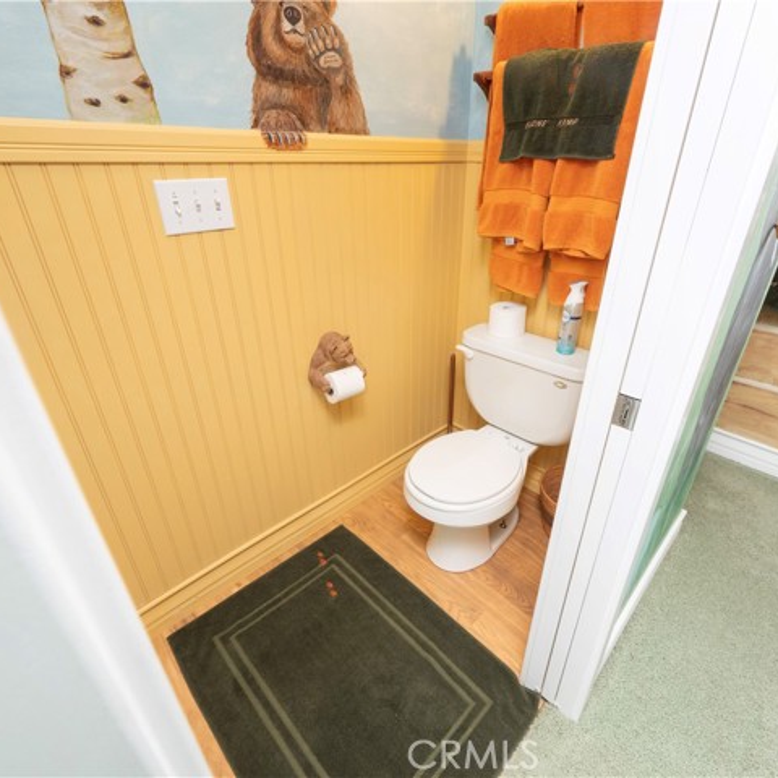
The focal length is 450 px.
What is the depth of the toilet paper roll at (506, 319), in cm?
159.5
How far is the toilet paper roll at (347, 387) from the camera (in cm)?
145.5
